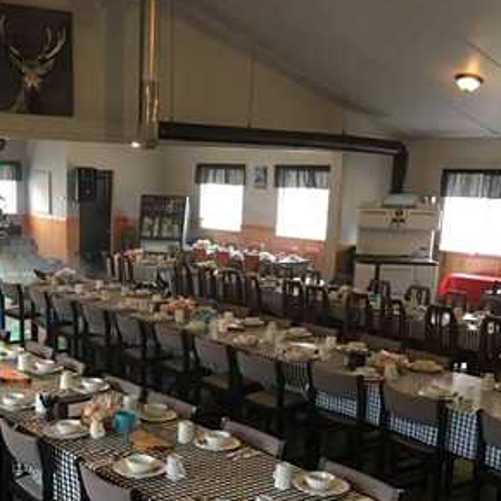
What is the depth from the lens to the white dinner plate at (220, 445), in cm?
439.1
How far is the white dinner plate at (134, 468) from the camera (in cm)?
398.4
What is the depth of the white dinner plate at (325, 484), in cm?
380.9
